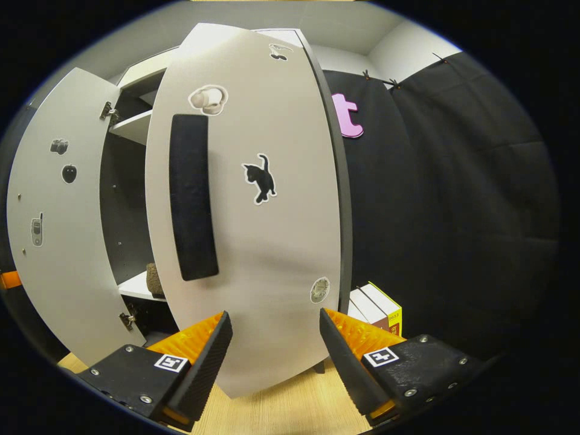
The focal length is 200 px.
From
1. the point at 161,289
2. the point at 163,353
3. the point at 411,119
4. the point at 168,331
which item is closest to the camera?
the point at 163,353

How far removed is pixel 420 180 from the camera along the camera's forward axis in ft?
2.67

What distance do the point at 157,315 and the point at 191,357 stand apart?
574 millimetres

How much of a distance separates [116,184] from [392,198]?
40.79 inches

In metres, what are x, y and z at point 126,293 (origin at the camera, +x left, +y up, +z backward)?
(0.379, -0.203, -0.297)

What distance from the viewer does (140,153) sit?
0.44 metres

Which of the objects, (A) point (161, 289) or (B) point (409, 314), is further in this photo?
(B) point (409, 314)

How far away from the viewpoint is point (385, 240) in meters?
0.81

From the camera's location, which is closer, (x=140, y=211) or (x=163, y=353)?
(x=163, y=353)

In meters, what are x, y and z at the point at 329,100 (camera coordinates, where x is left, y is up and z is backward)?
(-0.080, 0.245, -0.292)

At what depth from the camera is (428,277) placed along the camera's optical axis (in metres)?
0.77

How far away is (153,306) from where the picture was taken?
1.403 ft

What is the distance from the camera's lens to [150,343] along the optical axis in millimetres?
313

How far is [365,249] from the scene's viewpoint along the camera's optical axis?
814 millimetres

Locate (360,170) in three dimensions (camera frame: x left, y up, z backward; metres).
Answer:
(-0.321, 0.238, -0.810)

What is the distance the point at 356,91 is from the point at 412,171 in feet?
1.90

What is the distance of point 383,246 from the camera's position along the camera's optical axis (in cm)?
81.5

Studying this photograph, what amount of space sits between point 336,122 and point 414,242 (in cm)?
81.6

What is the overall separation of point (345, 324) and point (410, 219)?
0.89m

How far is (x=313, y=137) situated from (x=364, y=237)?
0.67m

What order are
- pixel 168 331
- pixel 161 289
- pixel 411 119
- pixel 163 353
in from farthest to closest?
1. pixel 411 119
2. pixel 168 331
3. pixel 161 289
4. pixel 163 353

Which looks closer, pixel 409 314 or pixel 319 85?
pixel 319 85

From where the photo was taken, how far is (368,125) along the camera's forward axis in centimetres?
81.0
